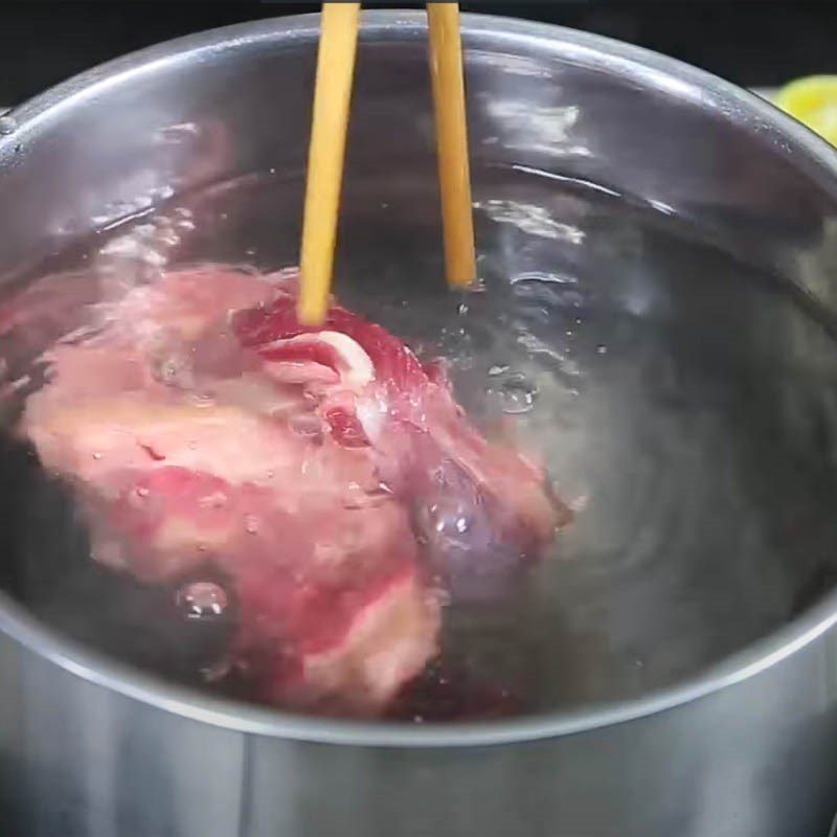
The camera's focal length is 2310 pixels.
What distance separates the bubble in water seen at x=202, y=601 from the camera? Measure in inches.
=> 22.4 in.
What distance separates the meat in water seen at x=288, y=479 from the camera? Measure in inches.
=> 23.4 in.
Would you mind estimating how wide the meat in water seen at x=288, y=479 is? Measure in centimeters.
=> 12.8 cm.
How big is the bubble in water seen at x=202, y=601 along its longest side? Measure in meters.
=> 0.013 m.
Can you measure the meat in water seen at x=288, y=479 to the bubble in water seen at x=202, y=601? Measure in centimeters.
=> 4.3 cm.
